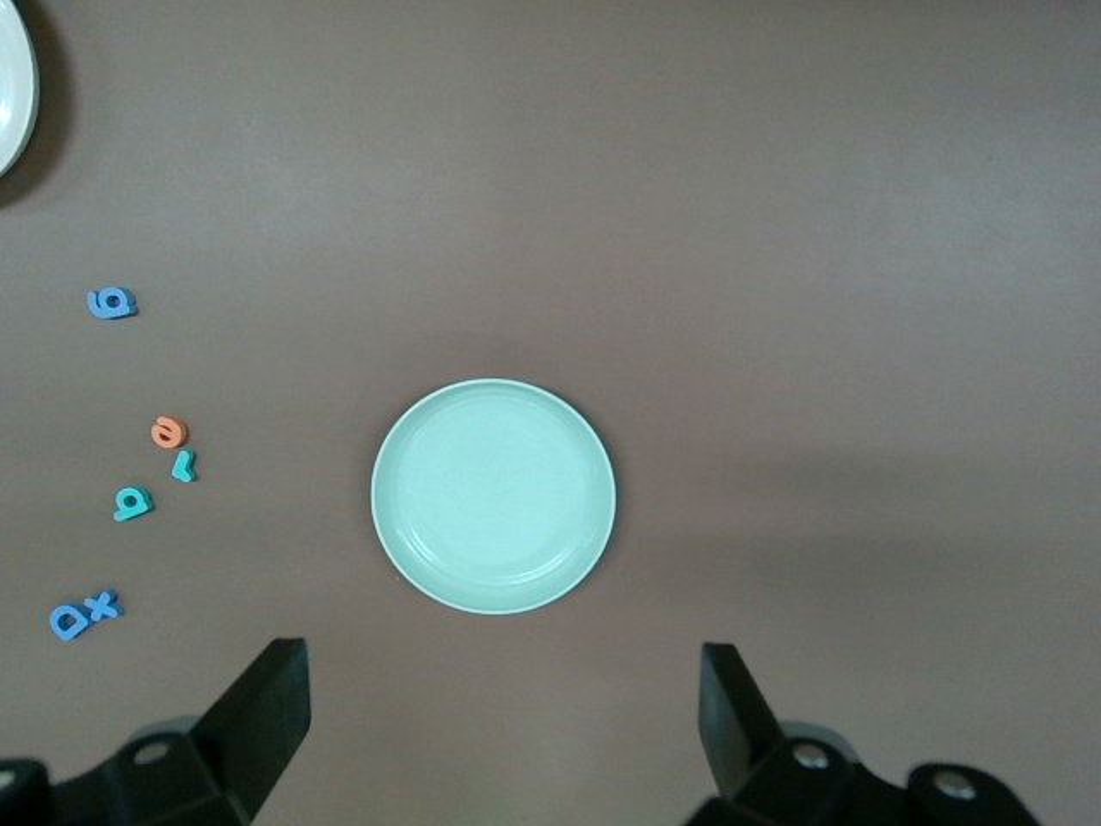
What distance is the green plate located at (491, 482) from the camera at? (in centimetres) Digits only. 55.7
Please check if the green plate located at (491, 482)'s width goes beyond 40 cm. No.
